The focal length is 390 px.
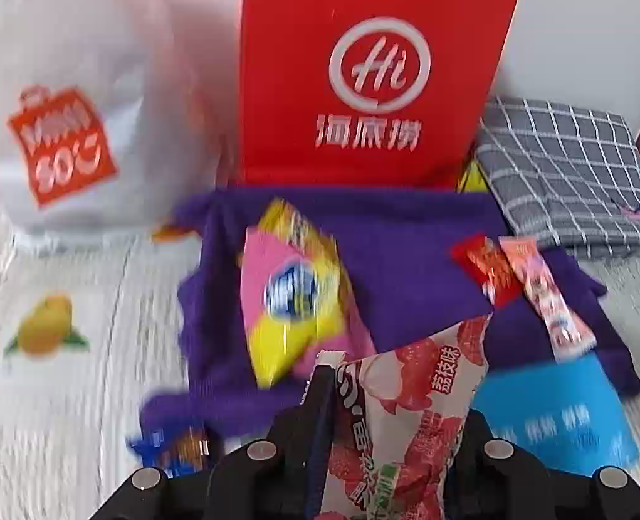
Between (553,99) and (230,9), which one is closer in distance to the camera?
(230,9)

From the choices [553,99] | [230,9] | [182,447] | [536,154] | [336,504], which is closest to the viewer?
[336,504]

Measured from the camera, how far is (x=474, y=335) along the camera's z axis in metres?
0.084

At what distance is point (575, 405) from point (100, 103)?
0.378 meters

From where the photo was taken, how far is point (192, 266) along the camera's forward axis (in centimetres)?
32.2

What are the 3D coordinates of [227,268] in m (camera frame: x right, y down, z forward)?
(-0.074, 0.006, 0.300)

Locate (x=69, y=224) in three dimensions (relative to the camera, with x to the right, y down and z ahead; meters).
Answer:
(-0.233, -0.035, 0.300)

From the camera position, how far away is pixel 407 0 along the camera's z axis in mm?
244

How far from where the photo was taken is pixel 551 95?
1.480ft

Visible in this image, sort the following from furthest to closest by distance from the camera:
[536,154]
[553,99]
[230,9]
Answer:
[553,99], [536,154], [230,9]

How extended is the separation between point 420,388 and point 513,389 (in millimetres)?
144

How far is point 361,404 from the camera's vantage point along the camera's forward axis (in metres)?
0.096

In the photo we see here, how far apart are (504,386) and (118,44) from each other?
1.083ft

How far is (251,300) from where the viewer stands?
0.236m

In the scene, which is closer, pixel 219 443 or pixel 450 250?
pixel 219 443

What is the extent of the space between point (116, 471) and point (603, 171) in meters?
0.631

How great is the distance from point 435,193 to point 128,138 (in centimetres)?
28.5

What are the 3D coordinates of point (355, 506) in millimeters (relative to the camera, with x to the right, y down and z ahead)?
(7, 67, 90)

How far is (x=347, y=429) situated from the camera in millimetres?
100

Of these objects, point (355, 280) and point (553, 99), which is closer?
point (355, 280)

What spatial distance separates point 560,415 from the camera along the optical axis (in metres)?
0.178

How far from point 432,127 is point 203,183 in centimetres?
21.8

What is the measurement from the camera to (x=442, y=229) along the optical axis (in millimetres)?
373
